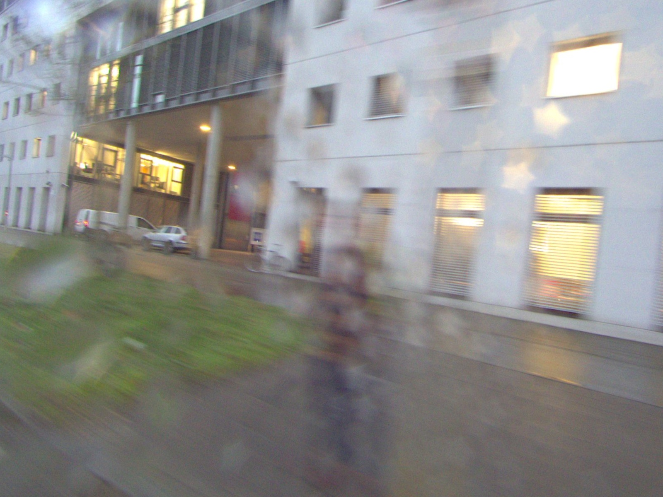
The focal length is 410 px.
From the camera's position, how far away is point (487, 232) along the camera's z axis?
10.4 m

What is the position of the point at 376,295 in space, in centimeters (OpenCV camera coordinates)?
(28, 28, 246)

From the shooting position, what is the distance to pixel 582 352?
6.87 m

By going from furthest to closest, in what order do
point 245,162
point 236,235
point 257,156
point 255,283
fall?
point 236,235 → point 245,162 → point 257,156 → point 255,283

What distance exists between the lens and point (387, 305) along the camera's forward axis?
244 cm

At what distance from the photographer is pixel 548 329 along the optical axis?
8.73 meters

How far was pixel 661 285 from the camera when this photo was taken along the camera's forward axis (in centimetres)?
809

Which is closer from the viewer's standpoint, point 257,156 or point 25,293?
point 25,293

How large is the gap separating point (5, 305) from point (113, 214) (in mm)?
22893

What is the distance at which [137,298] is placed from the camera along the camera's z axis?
7.43 m

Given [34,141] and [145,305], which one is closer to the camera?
[145,305]

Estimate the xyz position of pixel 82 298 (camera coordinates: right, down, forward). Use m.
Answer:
(-4.17, 0.82, 7.15)

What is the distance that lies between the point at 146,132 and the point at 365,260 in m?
28.4

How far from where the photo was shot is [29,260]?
12395mm

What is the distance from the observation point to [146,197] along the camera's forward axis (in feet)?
111

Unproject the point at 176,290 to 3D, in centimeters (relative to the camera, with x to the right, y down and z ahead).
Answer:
(-321, 85, 877)

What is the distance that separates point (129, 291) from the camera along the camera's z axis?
8.09m

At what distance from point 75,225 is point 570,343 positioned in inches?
1266

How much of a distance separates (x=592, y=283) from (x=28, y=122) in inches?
1524

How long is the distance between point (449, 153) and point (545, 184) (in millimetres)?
8776

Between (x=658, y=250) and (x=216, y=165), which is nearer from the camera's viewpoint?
(x=658, y=250)

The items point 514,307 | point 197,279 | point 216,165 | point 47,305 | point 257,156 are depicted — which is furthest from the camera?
point 257,156

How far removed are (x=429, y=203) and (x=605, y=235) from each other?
4.44 metres
